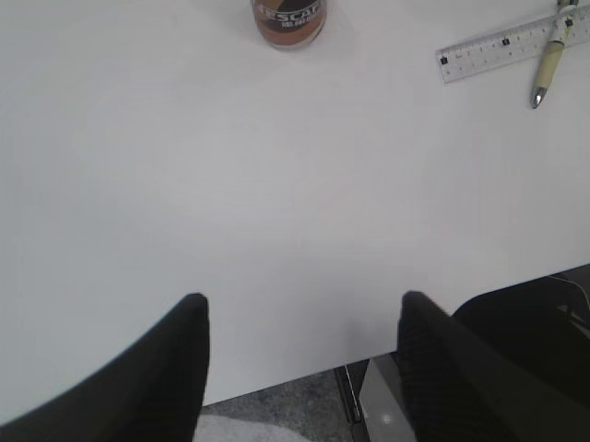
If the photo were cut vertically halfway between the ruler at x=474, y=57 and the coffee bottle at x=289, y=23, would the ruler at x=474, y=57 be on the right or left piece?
right
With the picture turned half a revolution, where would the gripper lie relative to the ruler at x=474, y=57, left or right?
right
